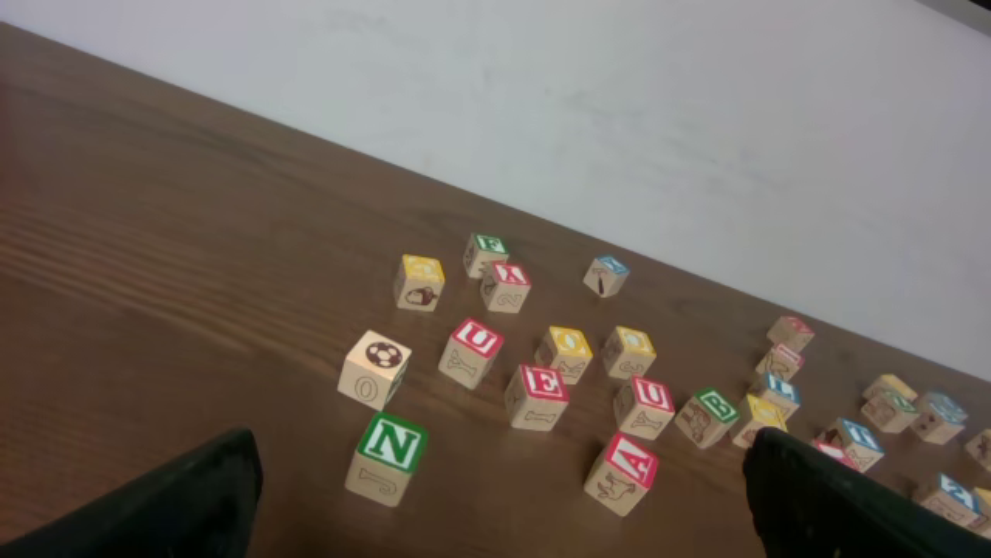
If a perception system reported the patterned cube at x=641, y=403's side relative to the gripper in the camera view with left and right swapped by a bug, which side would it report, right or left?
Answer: left
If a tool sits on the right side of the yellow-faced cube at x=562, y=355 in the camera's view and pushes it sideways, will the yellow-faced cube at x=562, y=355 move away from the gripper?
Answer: no
